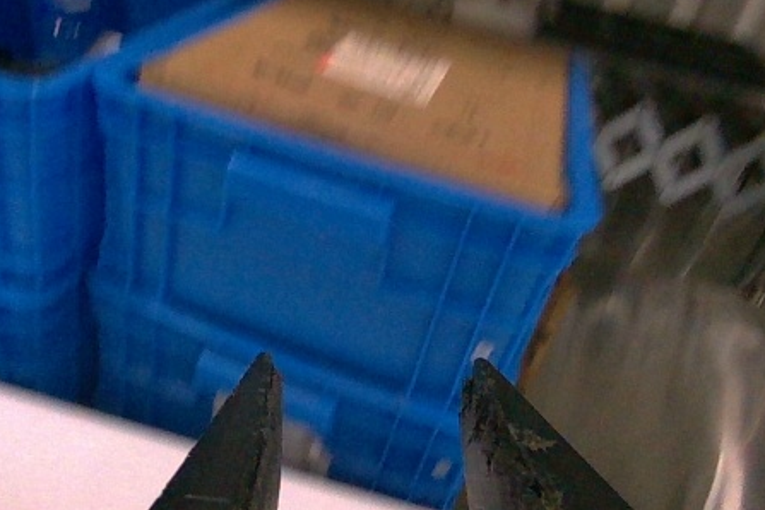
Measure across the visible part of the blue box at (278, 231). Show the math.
True size ≈ 31.4 cm
Opposite edges: (104, 231), (583, 233)
Apparent size = √((583 - 104)² + (233 - 231)²) = 479 px
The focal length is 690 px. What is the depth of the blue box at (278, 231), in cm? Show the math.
Distance = focal length × true size / apparent size = 690 × 31.4 / 479 = 45.2 cm
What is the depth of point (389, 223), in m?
0.396
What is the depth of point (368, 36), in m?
0.650
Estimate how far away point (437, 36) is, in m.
0.689
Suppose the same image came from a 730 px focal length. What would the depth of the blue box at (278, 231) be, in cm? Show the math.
Distance = focal length × true size / apparent size = 730 × 31.4 / 479 = 47.9 cm
